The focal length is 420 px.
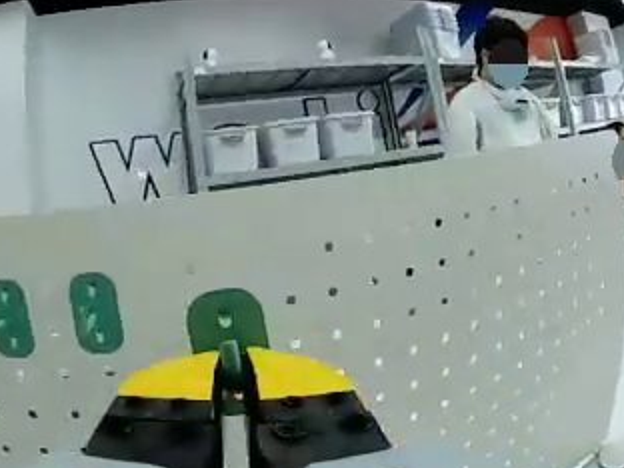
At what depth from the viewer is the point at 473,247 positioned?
0.277 m

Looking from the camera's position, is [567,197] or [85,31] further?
[85,31]

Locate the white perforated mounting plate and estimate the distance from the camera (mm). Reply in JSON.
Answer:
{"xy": [435, 285], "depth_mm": 267}

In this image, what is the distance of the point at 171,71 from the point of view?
2437 millimetres

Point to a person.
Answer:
(501,89)

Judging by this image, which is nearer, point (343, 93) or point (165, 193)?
point (165, 193)

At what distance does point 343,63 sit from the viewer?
228.2 centimetres

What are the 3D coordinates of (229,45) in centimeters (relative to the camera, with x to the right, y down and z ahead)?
(-52.7, -124.6, 256.1)

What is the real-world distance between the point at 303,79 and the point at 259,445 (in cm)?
252.9

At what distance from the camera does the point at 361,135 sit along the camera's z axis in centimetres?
228.5

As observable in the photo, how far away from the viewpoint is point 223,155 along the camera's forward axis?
206.1cm

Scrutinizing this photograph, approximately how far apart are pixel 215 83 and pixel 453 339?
215.7cm

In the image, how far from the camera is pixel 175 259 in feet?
0.692

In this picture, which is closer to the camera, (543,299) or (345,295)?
(345,295)

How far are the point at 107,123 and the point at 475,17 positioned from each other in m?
3.269

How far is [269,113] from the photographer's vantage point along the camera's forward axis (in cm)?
268.9

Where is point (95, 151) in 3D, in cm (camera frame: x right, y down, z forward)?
(-131.7, -48.1, 230.0)

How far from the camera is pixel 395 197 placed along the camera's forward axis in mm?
253

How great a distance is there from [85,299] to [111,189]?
7.987ft
